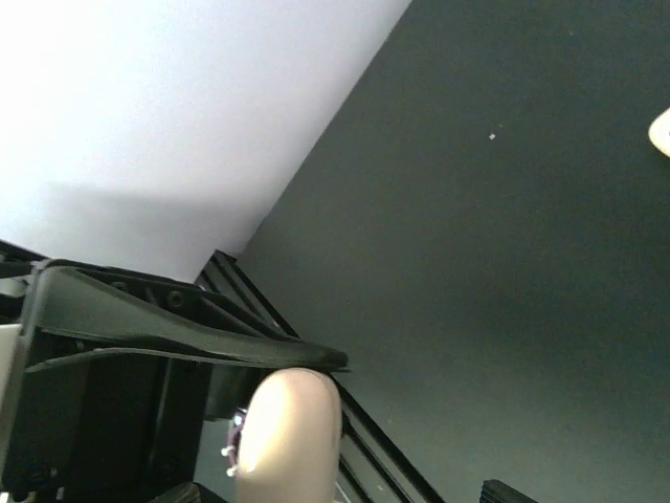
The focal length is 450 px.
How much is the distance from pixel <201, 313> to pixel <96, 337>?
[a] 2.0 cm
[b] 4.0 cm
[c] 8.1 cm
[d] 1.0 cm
[b]
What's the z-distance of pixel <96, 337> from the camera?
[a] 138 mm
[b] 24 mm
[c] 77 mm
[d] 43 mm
[a]
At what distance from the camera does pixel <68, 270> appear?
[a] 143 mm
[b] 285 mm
[a]
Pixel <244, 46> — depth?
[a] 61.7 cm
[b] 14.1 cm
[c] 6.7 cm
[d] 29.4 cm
[a]
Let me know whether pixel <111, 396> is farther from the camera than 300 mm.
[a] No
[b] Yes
[a]
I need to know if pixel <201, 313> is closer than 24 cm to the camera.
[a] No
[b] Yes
[b]
